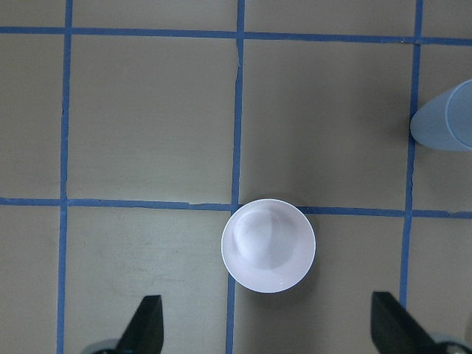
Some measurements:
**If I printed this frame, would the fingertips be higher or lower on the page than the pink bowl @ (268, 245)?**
In the frame, the fingertips appear lower than the pink bowl @ (268, 245).

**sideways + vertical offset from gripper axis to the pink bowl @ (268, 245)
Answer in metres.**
Move the gripper 0.030 metres right and 0.069 metres down.

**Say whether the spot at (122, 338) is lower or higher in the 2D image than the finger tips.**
The spot at (122, 338) is lower in the 2D image.

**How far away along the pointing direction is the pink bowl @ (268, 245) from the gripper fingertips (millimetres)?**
Around 309 millimetres forward.

